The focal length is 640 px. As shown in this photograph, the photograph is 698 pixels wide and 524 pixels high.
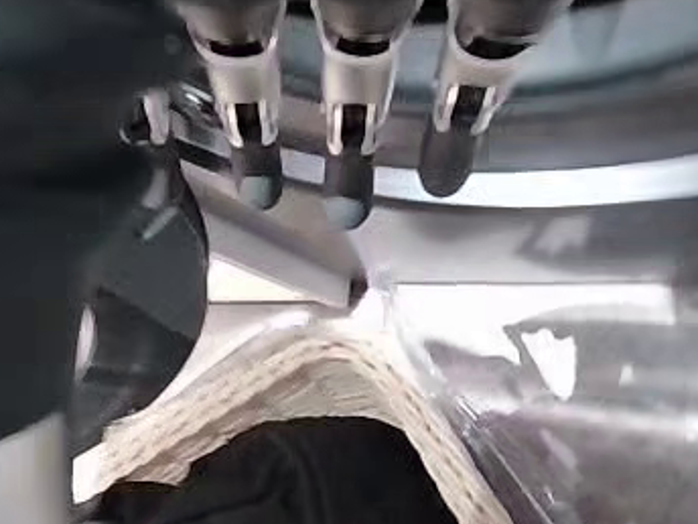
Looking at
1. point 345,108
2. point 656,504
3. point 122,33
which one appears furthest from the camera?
point 656,504

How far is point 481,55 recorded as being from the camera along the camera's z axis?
0.136 metres

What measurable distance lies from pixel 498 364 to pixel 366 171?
423 millimetres

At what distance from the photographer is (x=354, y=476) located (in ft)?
0.926

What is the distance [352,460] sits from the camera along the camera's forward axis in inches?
11.26

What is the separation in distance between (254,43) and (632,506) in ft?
1.586

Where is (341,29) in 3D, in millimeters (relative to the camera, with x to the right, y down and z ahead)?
(-2, -46, 140)

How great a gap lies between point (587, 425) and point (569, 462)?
33 mm

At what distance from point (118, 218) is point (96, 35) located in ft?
0.055

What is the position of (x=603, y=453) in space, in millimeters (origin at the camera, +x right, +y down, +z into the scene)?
(199, 152, 517)

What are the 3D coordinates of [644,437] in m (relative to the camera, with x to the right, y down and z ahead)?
(0.225, 0.137, 0.510)

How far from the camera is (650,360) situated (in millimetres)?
524

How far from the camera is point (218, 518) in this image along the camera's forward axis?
0.869ft

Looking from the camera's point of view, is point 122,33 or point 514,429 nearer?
point 122,33

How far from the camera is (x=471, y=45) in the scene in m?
0.133

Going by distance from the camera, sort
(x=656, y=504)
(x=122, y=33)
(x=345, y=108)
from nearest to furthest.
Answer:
(x=122, y=33) → (x=345, y=108) → (x=656, y=504)

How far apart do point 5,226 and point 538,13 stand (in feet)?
0.288

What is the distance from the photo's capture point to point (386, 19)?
0.135m

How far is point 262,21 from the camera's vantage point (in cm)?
13.3

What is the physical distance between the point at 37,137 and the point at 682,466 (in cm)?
54.3

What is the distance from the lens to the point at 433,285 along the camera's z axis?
0.603m
